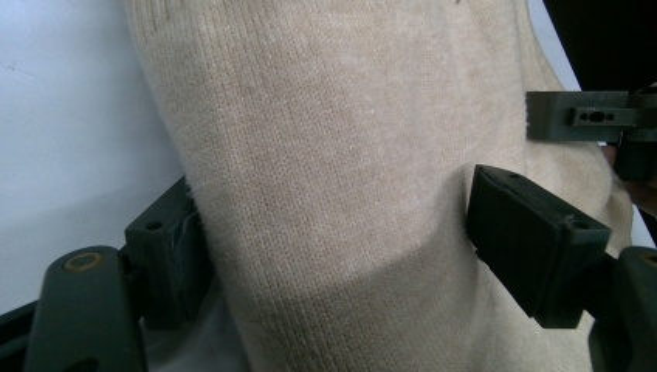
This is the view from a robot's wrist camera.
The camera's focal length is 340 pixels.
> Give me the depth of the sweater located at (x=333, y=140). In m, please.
0.062m
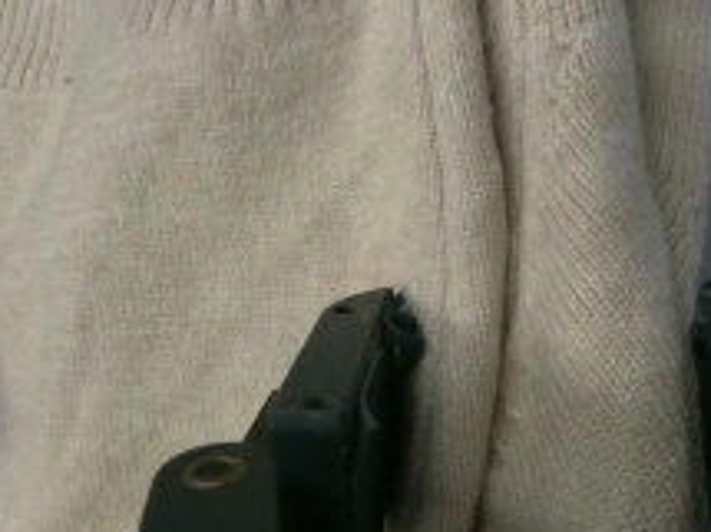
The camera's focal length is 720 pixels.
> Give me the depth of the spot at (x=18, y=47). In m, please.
0.162m
